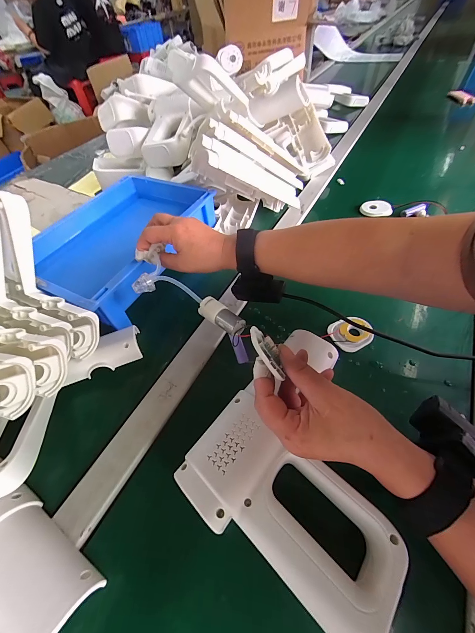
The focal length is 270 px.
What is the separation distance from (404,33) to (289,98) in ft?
4.87

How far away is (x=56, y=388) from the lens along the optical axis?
29.4cm

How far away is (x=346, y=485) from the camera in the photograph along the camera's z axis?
22.9cm

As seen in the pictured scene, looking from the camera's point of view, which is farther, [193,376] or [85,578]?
[193,376]

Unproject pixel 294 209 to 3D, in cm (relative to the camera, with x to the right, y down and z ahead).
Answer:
(11.4, -21.6, 54.3)

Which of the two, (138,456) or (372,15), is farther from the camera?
(372,15)

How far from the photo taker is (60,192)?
0.69 metres

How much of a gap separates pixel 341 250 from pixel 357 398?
0.487 ft

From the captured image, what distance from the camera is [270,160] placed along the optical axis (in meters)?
0.57

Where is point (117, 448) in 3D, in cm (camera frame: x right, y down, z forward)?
(-13.3, 14.6, 29.9)

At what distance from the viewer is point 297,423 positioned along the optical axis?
211 mm

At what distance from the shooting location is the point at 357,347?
359 mm

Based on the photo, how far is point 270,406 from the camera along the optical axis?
22.1 centimetres

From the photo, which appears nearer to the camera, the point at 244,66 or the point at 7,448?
the point at 7,448

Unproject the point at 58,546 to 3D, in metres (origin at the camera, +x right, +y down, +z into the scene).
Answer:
(-0.163, 0.209, 0.245)

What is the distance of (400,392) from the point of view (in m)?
0.32

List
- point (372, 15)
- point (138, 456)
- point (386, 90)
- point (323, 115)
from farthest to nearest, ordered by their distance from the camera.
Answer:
point (372, 15) → point (386, 90) → point (323, 115) → point (138, 456)

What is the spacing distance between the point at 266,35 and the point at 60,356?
1.15 m

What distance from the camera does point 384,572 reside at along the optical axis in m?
0.20

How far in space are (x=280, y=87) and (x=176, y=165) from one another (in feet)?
0.85

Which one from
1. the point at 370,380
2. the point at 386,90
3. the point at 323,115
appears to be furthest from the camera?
the point at 386,90

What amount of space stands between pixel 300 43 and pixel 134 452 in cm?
124.4

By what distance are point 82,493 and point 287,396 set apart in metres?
0.23
